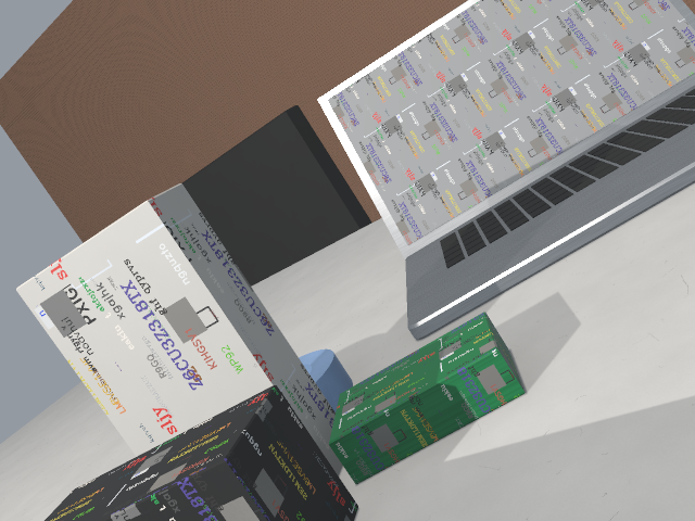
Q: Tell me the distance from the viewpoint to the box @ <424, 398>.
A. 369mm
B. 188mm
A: A.
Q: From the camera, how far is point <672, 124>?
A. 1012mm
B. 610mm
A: B.
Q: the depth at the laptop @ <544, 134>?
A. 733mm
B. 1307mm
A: A.
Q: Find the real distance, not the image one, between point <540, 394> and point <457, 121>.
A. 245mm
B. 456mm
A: B.
